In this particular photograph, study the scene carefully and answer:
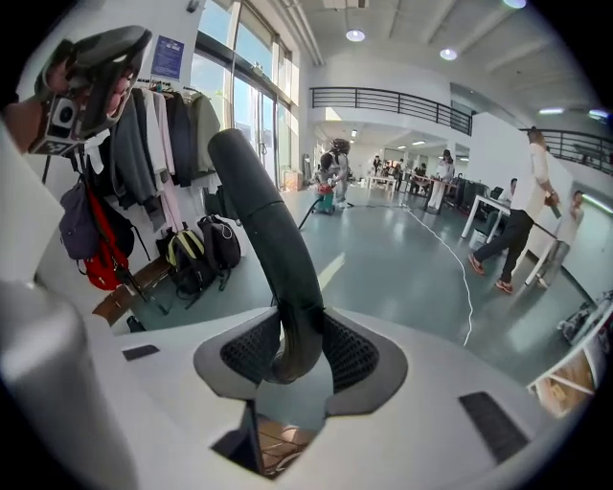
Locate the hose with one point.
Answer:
[271, 230]

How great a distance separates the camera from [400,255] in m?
1.36

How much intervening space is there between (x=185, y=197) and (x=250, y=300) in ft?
3.88

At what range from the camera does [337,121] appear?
13.696 ft

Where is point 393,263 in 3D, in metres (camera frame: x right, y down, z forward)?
(0.845, 0.227, 1.245)

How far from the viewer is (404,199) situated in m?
3.82

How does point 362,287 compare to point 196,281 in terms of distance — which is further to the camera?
point 362,287

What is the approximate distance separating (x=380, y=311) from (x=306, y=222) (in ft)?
4.82

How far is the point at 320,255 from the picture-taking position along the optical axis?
53.16 inches

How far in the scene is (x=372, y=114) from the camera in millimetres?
3730

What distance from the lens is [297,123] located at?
358.8 centimetres

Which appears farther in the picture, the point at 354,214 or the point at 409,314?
the point at 354,214

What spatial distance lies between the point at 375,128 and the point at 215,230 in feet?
21.35

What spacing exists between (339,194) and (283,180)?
2.03m

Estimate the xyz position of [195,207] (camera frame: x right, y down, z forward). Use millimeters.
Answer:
(-1158, -350, 1301)

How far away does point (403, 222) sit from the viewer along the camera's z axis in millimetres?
2164

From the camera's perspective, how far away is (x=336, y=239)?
5.276ft

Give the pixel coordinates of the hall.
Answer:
[523,224]

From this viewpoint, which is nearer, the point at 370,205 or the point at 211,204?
the point at 211,204
